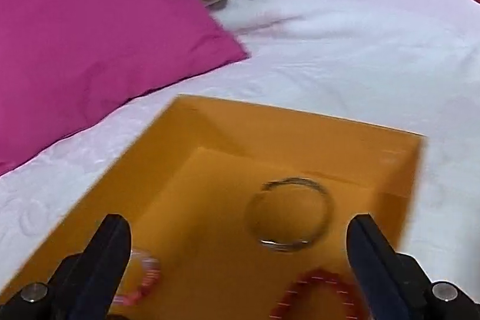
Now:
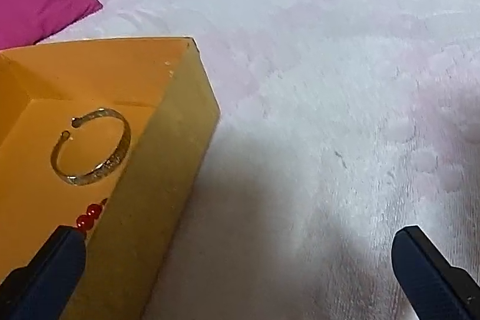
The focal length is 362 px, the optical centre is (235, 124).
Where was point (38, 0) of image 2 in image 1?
[188, 38]
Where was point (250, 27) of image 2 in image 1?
[418, 112]
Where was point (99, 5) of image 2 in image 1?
[246, 54]
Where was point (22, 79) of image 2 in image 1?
[196, 127]
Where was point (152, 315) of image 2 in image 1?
out of view
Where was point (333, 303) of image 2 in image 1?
out of view
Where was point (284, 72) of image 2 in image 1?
[458, 163]
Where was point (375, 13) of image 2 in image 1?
out of view
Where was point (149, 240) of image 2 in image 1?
hidden
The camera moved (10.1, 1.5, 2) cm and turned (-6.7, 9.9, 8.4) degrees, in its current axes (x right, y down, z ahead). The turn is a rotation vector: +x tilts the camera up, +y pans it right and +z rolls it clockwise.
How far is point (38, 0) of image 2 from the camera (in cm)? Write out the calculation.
Match in image 1: (188, 38)
Lens distortion: too large to triangulate
Depth by eye ~ 40.1 cm
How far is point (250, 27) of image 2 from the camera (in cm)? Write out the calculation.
Match in image 1: (418, 112)
Lens distortion: too large to triangulate
Depth by eye ~ 31.9 cm
